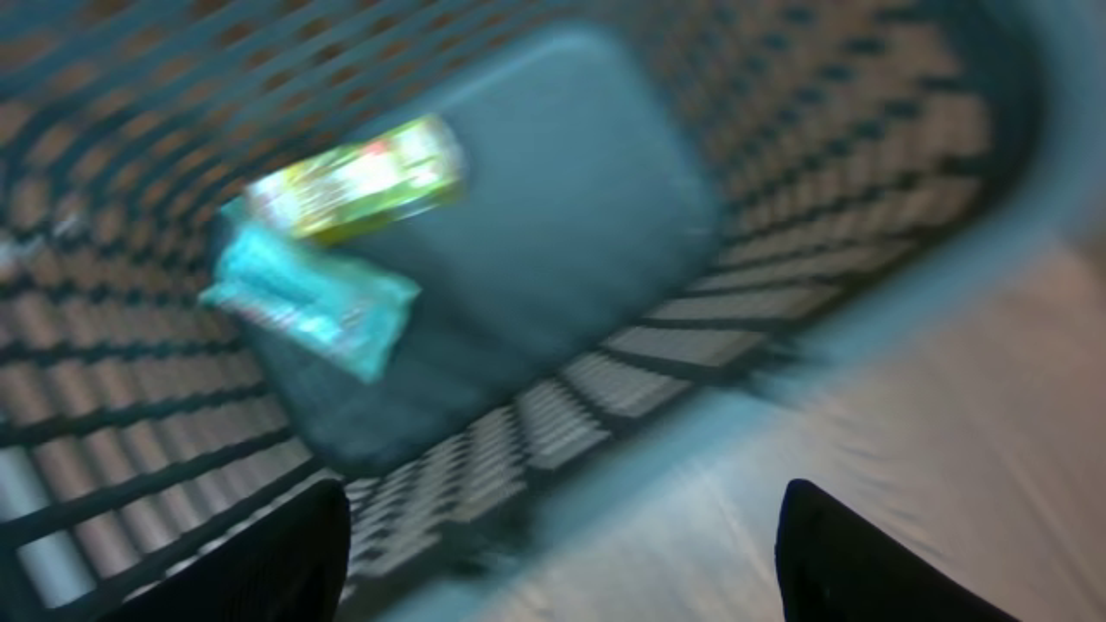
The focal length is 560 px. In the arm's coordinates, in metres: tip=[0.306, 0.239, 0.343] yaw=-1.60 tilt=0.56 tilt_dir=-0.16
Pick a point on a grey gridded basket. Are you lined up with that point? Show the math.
Grey gridded basket: at (766, 166)
Where the gripper would land: (519, 411)
Error right in the image ≈ 0.156 m
Error up in the image ≈ 0.156 m
Image right, in the arm's axes = (cos(yaw), sin(yaw)) = (cos(-1.60), sin(-1.60)) = (-0.029, -1.000)
Image up, in the arm's axes = (-sin(yaw), cos(yaw)) = (1.000, -0.029)
Move = error right * image right + error up * image up = 0.156 * (-0.029, -1.000) + 0.156 * (1.000, -0.029) = (0.151, -0.161) m
Target = tip + move = (0.306, 0.239) + (0.151, -0.161) = (0.457, 0.078) m
Distance to move = sqrt(0.151^2 + (-0.161)^2) = 0.221 m
Lined up (within 0.02 m)? 0.221 >= 0.02, so no
